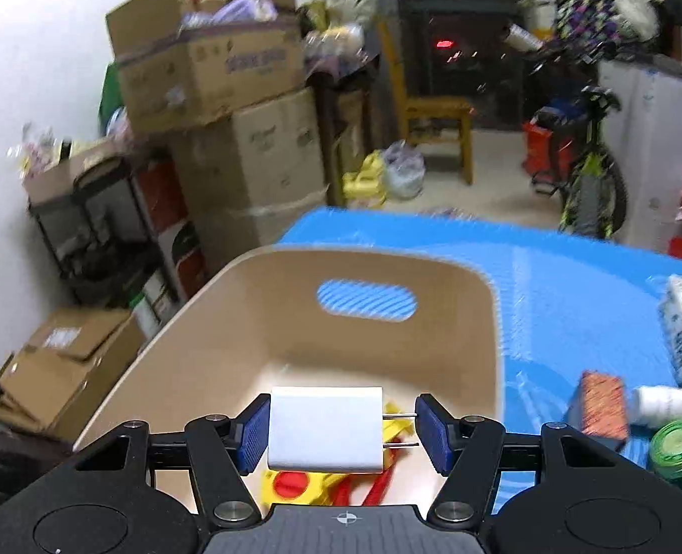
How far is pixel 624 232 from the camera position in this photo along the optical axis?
3.882ft

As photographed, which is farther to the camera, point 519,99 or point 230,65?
point 519,99

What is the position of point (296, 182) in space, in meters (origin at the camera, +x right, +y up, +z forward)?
(-0.132, 0.281, 1.076)

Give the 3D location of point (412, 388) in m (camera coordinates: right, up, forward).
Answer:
(0.061, -0.095, 0.307)

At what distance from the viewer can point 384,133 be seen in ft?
6.187

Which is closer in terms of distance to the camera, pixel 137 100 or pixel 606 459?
pixel 606 459

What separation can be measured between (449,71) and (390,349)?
302.3cm

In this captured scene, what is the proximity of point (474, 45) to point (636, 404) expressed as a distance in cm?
306.8

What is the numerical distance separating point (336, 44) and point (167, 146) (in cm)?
67.2

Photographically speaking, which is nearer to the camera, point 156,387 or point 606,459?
point 606,459

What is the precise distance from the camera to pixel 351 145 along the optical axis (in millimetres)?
1538

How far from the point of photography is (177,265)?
1068 mm

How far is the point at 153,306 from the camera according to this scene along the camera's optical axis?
101.1cm

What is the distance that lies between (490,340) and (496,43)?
10.181ft

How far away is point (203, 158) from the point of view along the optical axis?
88.4 cm

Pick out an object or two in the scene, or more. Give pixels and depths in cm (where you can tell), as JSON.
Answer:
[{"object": "white plug adapter", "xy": [324, 428], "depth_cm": 11.4}, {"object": "bin", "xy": [259, 326], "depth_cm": 31.8}, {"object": "brown block", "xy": [602, 410], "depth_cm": 20.2}, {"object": "green-lidded jar", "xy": [679, 454]}, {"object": "white bottle", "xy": [664, 403], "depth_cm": 20.8}]

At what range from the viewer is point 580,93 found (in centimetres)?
62.5

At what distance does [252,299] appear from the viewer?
30.5 cm
